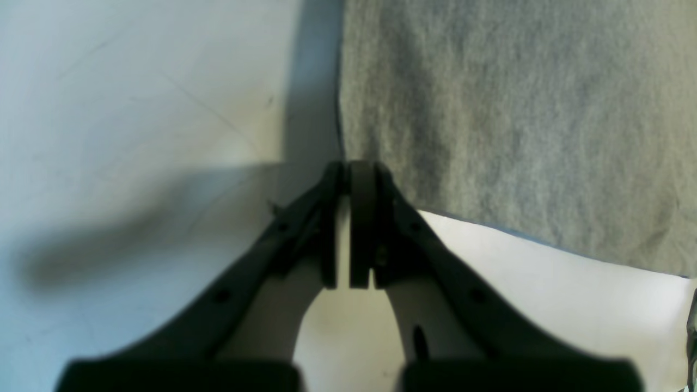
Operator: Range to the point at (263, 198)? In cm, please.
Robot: Approximately 10.9 cm.
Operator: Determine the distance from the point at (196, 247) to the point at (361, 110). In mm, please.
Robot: That's roughly 79 mm.
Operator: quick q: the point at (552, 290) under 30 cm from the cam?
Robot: Yes
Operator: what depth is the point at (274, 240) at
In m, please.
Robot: 0.077 m.
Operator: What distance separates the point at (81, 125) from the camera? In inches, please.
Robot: I'd say 3.5 in.
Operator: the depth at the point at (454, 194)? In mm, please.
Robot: 142 mm from the camera.
